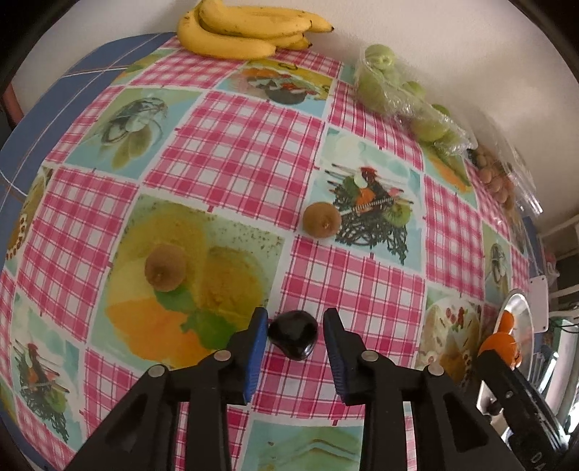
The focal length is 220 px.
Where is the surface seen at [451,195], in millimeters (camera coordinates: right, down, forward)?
(193, -73, 215)

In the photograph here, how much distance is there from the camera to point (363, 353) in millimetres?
78

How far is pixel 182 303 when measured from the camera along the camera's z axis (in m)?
0.12

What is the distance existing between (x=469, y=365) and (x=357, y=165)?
24.7cm

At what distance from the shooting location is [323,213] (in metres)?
0.14

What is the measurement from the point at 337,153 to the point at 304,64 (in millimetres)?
182

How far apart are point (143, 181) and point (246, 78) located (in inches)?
6.40

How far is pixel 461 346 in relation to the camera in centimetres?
16.7

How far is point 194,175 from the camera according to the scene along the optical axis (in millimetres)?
144

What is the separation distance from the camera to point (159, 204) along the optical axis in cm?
13.2

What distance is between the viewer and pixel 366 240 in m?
0.17

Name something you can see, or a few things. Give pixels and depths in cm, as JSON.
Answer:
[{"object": "dark plum", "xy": [293, 339], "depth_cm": 11.6}, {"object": "counter", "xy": [232, 152], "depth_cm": 15.7}]

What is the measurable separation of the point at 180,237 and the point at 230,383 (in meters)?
0.10

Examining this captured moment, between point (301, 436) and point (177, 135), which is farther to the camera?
point (177, 135)

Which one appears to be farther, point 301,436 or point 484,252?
point 484,252

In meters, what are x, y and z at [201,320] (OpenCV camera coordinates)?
(-0.055, 0.040, 0.122)

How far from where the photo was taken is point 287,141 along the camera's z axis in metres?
0.17

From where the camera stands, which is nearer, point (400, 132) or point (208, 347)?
point (208, 347)
